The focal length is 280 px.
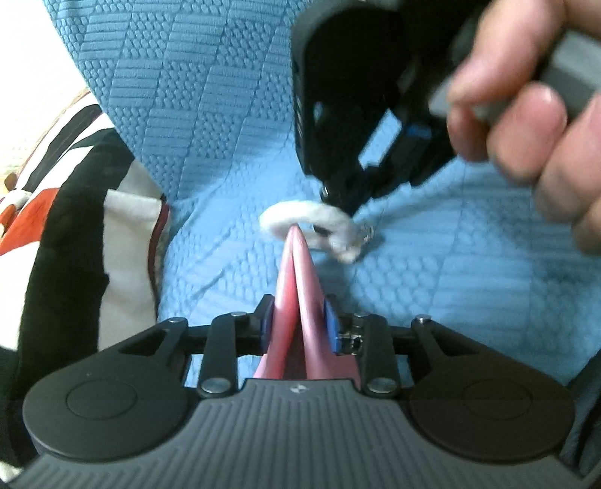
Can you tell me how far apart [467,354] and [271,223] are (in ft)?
0.42

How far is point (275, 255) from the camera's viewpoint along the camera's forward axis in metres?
0.25

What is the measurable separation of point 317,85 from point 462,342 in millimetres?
101

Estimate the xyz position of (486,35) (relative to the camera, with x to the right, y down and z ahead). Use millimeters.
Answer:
(50, -54, 47)

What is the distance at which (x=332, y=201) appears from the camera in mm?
164

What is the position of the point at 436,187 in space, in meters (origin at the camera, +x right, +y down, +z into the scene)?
(0.122, -0.046, 0.227)

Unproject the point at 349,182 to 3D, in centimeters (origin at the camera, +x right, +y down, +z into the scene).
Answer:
(2.7, -3.0, 15.1)

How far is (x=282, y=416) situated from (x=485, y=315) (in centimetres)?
15.6

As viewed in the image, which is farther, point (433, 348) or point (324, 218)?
point (324, 218)

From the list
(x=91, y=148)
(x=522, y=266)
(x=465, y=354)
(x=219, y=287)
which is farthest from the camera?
(x=91, y=148)

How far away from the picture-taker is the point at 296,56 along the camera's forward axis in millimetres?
85

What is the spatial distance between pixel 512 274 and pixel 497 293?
19mm

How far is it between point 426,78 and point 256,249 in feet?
0.69

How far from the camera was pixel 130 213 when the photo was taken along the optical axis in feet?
0.95

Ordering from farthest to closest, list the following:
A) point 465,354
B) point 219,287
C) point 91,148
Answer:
point 91,148, point 219,287, point 465,354

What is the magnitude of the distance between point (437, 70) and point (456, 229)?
141mm

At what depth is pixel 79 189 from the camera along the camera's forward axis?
0.25m

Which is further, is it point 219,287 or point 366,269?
point 219,287

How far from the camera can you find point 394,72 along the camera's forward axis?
9.3 cm

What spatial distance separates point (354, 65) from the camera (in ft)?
0.29

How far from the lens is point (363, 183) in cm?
15.7

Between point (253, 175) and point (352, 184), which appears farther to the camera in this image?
point (253, 175)

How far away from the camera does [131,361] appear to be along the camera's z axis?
0.06 metres
